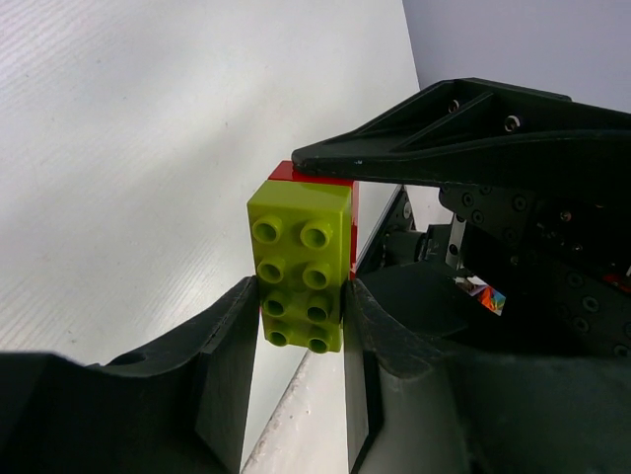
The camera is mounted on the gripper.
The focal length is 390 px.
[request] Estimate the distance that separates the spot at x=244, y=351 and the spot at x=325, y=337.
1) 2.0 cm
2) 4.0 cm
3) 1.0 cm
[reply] 2)
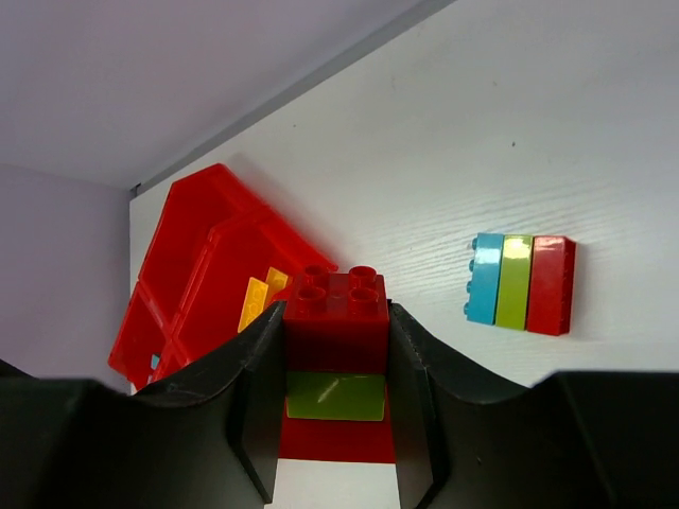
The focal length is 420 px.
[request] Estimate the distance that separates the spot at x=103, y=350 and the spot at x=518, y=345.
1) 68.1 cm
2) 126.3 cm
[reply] 1)
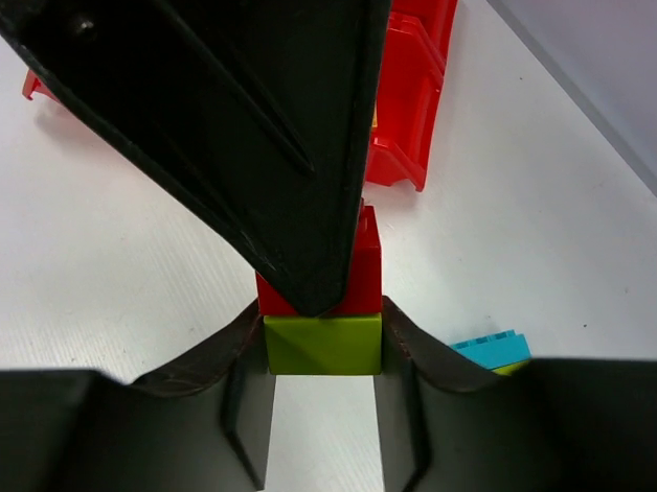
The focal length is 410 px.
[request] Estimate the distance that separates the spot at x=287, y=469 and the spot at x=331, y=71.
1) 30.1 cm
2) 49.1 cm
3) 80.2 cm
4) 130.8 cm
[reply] 1)
